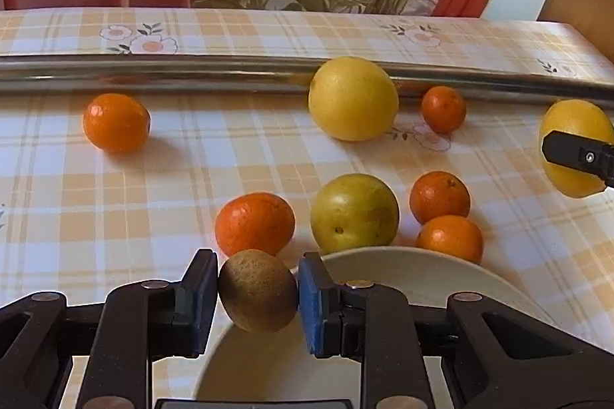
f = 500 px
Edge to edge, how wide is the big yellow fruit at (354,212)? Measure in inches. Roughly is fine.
2 in
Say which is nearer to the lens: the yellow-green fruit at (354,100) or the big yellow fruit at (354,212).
the big yellow fruit
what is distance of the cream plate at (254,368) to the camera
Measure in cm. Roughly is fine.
20 cm
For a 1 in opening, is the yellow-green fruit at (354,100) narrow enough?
nope
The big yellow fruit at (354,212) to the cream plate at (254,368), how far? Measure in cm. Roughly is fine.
9 cm
